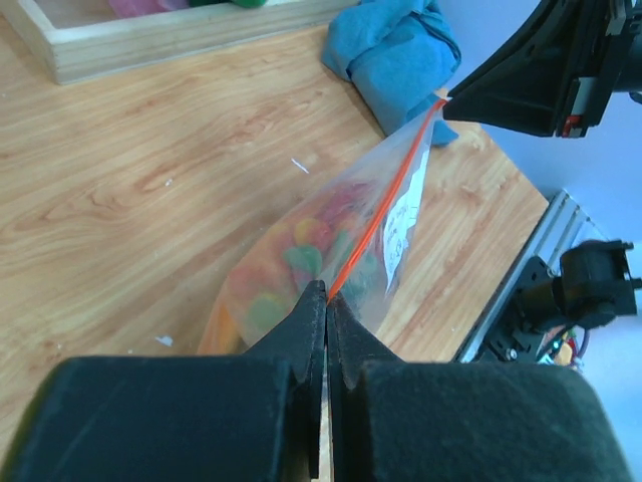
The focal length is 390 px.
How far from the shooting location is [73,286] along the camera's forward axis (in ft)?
1.062

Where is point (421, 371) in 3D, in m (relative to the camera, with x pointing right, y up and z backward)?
(0.008, -0.011, -0.034)

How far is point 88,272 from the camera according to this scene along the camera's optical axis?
333 millimetres

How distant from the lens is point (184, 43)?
1.481 ft

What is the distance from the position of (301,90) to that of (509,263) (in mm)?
389

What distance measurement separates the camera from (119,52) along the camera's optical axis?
401 mm

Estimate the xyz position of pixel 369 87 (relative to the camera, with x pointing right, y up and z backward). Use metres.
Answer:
(0.059, 0.219, -0.546)

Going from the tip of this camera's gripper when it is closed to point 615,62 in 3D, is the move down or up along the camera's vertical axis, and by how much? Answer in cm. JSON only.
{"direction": "up", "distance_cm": 12.0}

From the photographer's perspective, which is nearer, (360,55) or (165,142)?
(165,142)

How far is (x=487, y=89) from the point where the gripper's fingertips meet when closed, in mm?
215

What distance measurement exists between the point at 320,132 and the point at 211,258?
235 mm

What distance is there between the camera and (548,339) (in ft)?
1.767

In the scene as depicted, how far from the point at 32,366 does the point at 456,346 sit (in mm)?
423

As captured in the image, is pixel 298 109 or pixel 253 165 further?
pixel 298 109

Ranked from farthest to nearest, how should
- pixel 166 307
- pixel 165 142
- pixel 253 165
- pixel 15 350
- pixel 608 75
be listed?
pixel 253 165 → pixel 165 142 → pixel 166 307 → pixel 15 350 → pixel 608 75

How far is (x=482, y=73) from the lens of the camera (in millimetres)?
282

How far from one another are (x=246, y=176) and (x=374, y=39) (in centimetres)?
28.3

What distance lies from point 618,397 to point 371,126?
53.1cm

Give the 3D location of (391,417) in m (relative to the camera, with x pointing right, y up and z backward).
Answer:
(0.005, -0.014, -0.032)

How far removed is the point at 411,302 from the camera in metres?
0.470

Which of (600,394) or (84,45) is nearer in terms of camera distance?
(84,45)

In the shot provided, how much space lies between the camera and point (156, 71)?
17.48 inches

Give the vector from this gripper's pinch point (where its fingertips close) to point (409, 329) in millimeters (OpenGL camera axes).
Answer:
(96, -80, -303)

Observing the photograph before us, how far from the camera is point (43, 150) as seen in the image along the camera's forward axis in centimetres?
35.6

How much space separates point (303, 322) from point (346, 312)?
1.5 cm

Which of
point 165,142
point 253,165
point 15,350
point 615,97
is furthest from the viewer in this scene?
point 615,97

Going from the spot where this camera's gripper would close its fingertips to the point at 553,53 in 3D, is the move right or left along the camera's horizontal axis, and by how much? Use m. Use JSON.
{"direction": "right", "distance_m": 0.137}
